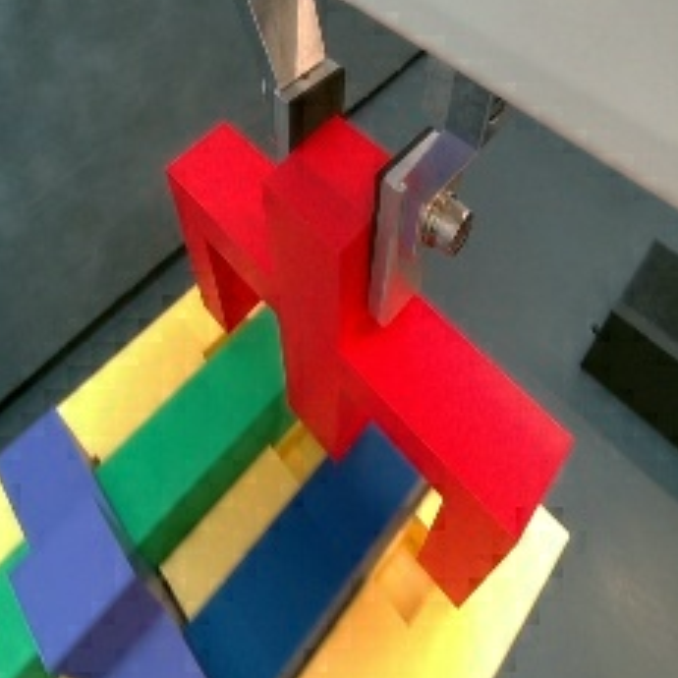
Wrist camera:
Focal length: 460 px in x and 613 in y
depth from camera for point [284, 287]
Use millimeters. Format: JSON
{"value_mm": 146}
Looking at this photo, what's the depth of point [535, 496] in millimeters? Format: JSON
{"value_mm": 125}
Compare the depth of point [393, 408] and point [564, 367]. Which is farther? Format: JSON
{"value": "point [564, 367]"}
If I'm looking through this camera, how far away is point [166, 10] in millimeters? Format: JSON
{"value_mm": 359}
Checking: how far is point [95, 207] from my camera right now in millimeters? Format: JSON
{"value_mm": 337}
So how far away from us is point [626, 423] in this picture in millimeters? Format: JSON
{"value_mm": 316}
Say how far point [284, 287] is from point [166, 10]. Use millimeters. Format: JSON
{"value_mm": 306}
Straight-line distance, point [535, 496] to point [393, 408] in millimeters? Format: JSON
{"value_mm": 41}
